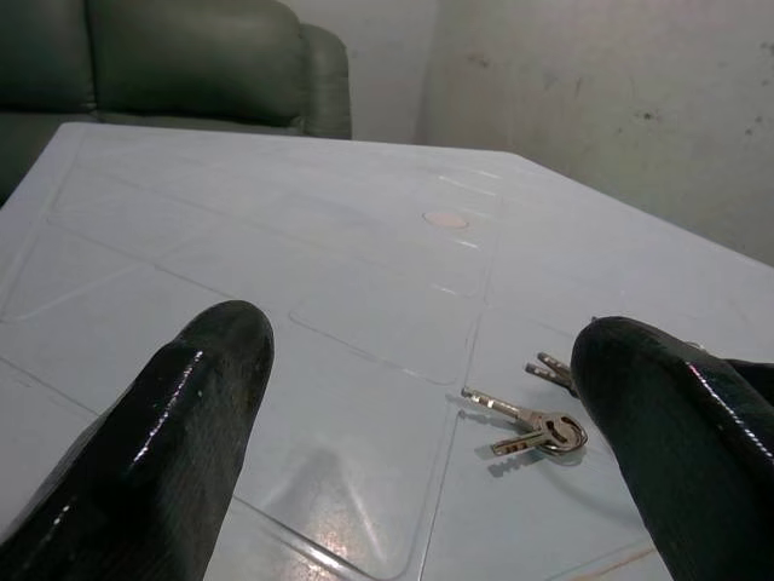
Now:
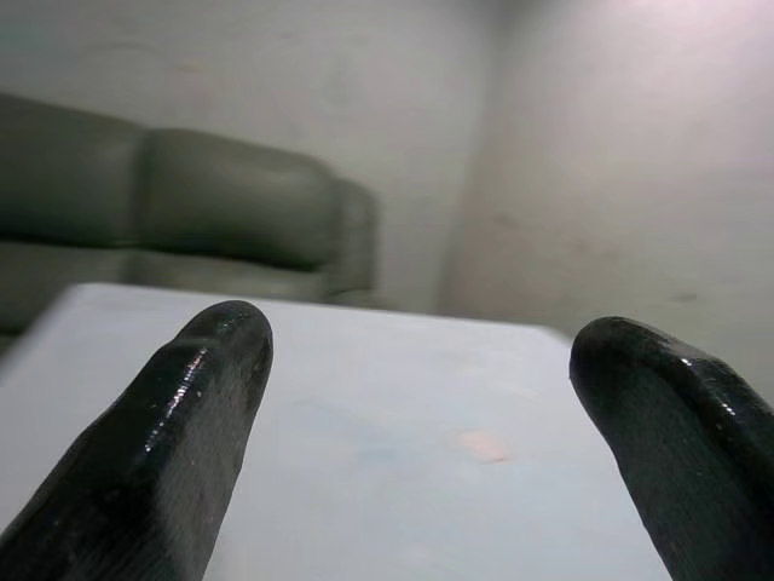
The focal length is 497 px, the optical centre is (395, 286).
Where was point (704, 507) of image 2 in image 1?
on the gripper
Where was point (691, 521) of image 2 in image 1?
on the gripper
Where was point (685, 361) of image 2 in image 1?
on the gripper
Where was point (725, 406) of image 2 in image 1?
on the gripper
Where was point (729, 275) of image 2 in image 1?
[688, 89]
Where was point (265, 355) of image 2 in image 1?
on the gripper
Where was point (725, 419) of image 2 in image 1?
on the gripper
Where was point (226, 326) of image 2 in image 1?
on the gripper
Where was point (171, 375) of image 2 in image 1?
on the gripper
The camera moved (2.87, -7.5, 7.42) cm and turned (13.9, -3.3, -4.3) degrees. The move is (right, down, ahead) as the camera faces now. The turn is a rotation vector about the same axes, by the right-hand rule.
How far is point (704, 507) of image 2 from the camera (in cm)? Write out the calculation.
Match in image 1: it moves with the camera, so can't triangulate
Depth ≈ 6.6 cm
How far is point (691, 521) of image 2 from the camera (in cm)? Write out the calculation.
Match in image 1: it moves with the camera, so can't triangulate
Depth ≈ 6.9 cm
